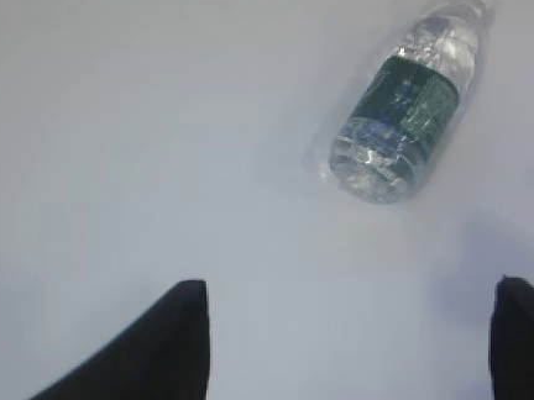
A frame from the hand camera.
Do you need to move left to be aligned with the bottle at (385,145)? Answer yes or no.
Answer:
no
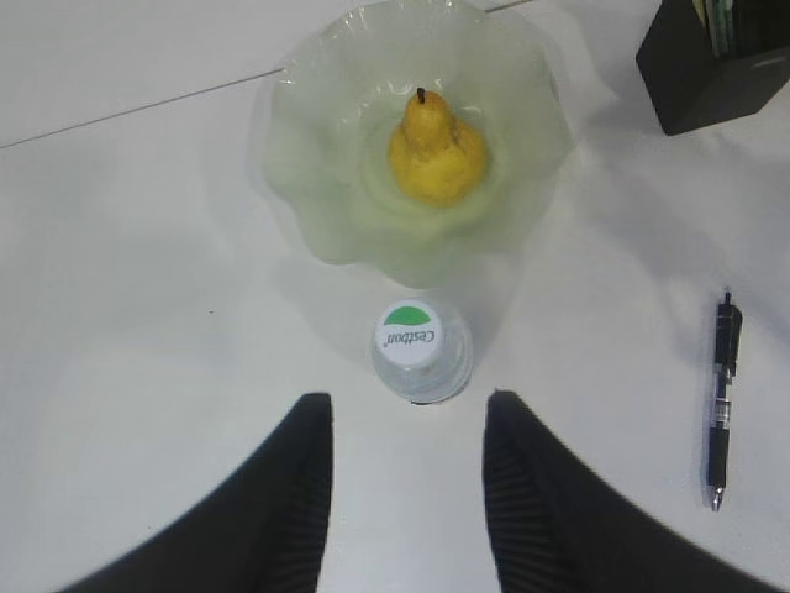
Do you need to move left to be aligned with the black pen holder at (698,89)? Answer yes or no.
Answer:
no
